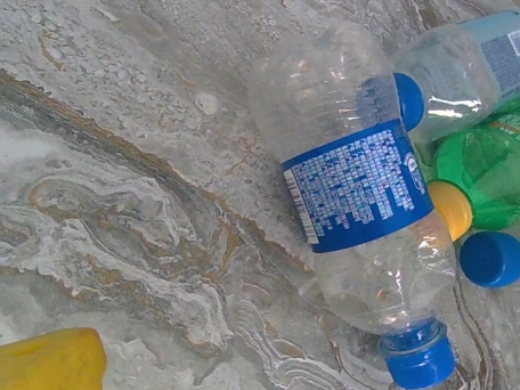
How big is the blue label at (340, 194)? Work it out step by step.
Actual size: about 5.2 cm
Edge pixels: (298, 211), (416, 166)
Size in pixels = sqrt((416 - 298)^2 + (211 - 166)^2) = 126 px
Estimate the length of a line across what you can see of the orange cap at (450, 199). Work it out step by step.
Actual size: about 2.7 cm
Edge pixels: (441, 181), (466, 231)
Size in pixels = sqrt((466 - 441)^2 + (231 - 181)^2) = 56 px
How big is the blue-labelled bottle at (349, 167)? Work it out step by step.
Actual size: about 15.3 cm
Edge pixels: (305, 39), (424, 386)
Size in pixels = sqrt((424 - 305)^2 + (386 - 39)^2) = 367 px
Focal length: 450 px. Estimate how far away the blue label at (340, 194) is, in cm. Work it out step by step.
Distance = focal length * actual size / size in pixels = 450 * 5.2 / 126 = 18.6 cm
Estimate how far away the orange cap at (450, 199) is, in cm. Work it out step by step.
Distance = focal length * actual size / size in pixels = 450 * 2.7 / 56 = 21.7 cm
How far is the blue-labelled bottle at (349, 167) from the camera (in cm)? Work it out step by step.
Distance = focal length * actual size / size in pixels = 450 * 15.3 / 367 = 18.8 cm
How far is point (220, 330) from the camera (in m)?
0.179
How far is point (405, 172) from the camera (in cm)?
17.8
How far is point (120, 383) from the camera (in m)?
0.154
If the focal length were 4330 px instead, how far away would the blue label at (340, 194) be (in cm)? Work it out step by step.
Distance = focal length * actual size / size in pixels = 4330 * 5.2 / 126 = 178.7 cm
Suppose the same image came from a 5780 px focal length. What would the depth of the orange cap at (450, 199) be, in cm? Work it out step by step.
Distance = focal length * actual size / size in pixels = 5780 * 2.7 / 56 = 278.7 cm
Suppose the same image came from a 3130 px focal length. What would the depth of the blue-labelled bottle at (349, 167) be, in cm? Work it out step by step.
Distance = focal length * actual size / size in pixels = 3130 * 15.3 / 367 = 130.5 cm
